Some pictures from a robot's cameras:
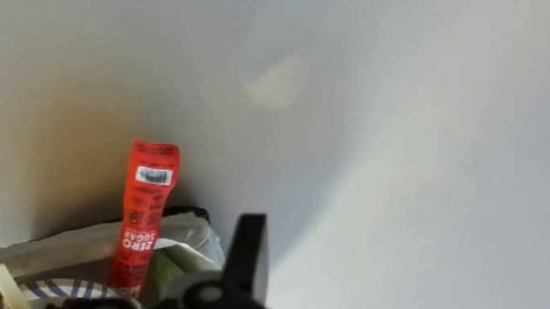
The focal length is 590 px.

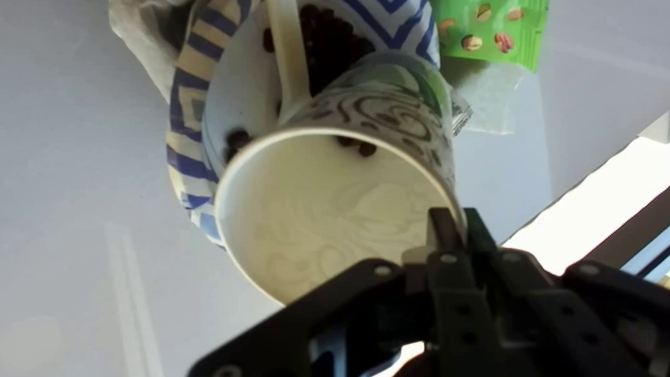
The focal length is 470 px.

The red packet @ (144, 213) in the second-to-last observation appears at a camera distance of 415 millimetres.
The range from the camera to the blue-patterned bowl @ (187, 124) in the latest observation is 166 millimetres.
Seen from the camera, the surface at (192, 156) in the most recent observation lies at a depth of 171 millimetres.
